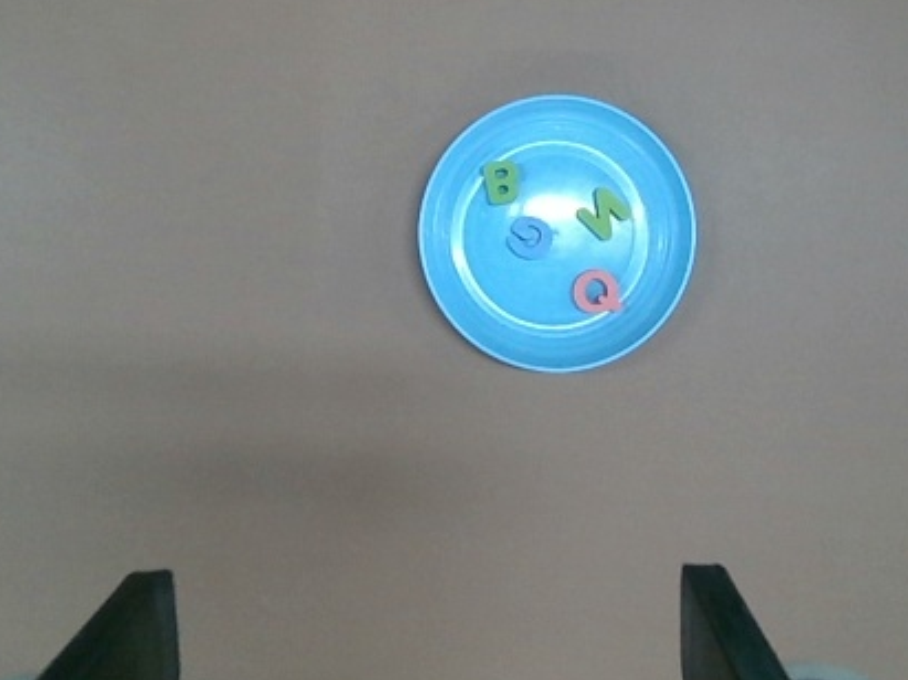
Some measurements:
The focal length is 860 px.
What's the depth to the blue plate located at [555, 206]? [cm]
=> 62.7
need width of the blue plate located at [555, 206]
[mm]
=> 198
